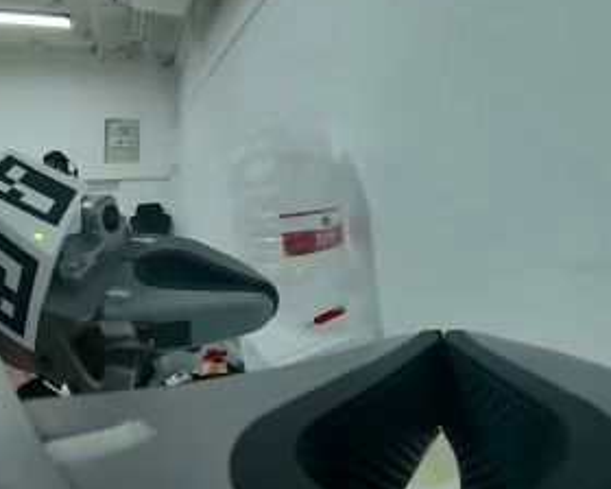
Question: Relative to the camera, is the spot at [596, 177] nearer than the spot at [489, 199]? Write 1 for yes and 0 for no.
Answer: 1

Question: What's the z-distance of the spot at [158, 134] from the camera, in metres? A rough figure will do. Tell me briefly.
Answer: That's 4.50 m.

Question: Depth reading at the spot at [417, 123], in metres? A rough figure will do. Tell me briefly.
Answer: 0.63 m, roughly.

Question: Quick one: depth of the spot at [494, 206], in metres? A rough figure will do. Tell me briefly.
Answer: Roughly 0.50 m.

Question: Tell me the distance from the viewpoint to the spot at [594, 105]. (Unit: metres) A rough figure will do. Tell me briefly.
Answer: 0.30 m, roughly.

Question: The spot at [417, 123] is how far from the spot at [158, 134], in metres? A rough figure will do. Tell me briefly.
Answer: It's about 4.62 m.

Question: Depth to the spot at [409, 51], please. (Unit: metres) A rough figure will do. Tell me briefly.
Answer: Roughly 0.61 m from the viewpoint.

